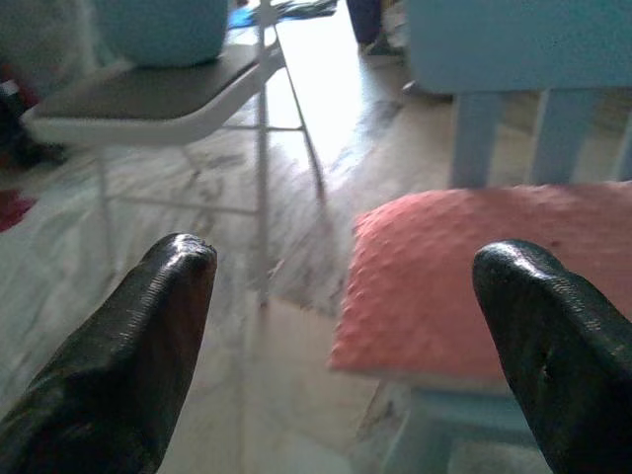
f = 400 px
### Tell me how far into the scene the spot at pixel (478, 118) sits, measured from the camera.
~45.1 cm.

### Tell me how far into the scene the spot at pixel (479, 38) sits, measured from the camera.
~40.4 cm.

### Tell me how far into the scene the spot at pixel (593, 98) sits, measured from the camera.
~42.3 cm.

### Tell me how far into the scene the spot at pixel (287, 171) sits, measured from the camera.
~114.6 cm.

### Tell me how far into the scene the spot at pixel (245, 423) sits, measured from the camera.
~70.1 cm.

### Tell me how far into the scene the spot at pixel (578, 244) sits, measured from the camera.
~38.7 cm.

